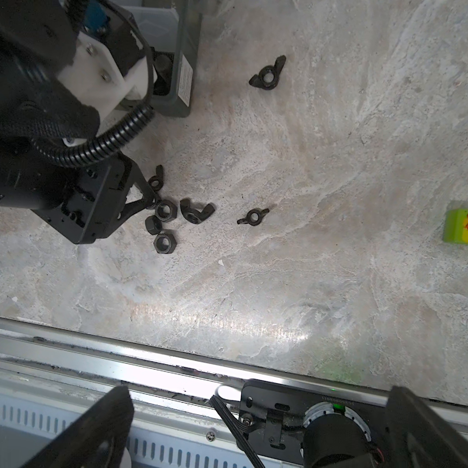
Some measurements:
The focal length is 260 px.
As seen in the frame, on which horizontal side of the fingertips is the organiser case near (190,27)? left
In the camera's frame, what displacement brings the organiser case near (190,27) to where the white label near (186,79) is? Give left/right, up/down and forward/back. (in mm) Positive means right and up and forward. (-7, -42, 9)
